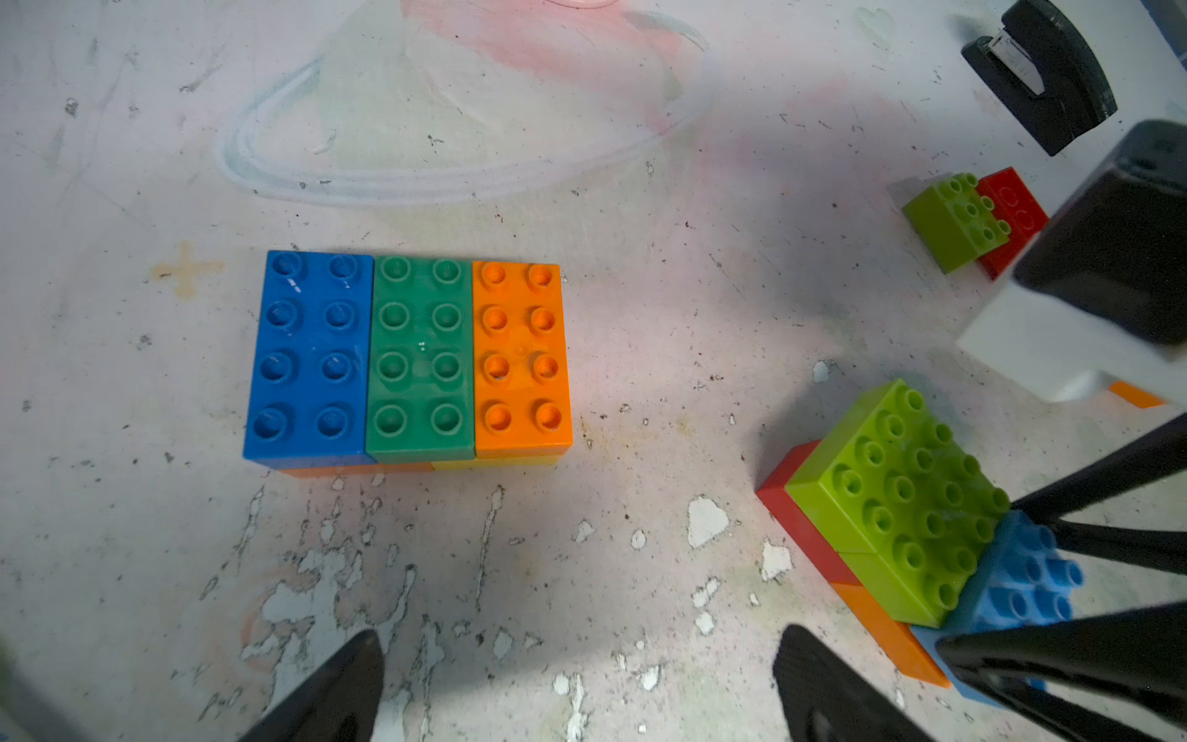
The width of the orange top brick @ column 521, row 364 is 3.1cm.
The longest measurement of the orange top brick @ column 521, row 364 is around 6.4cm.
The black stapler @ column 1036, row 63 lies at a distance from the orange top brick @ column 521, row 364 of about 43.4cm.
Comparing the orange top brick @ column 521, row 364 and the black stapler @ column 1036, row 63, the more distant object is the black stapler.
